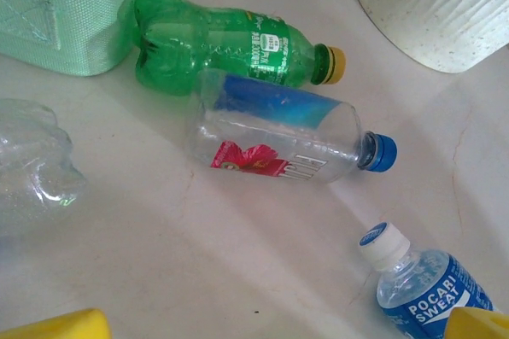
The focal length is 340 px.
To stack the green bottle at (182, 38) on top of the blue-capped bottle at (423, 283), which way across the picture must the green bottle at (182, 38) be moved, right or left?
(a) right
(b) left
a

If the blue-capped bottle at (423, 283) must end up exactly halfway across the photo, which way does it travel, left or right?
(a) right
(b) left
b

